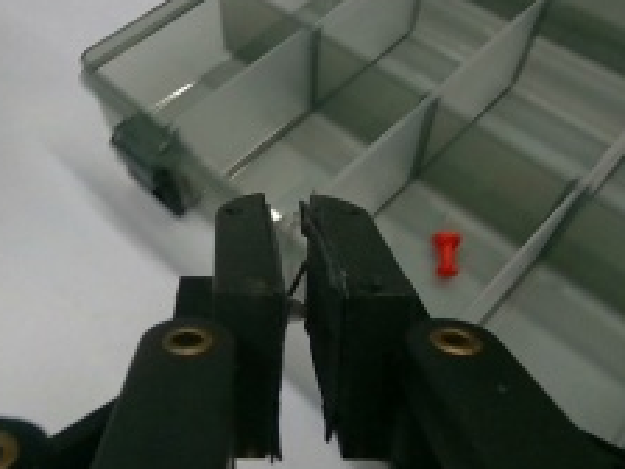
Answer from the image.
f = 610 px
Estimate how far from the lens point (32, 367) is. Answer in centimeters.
The camera is 18.0 cm from point (32, 367).
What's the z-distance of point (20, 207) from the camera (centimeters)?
Roughly 21.0 cm.
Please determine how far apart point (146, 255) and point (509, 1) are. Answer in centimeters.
The distance is about 15.6 cm.
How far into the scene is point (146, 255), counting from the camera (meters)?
About 0.202 m.
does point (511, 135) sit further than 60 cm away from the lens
no
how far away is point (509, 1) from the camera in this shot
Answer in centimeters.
Around 22.2 cm.
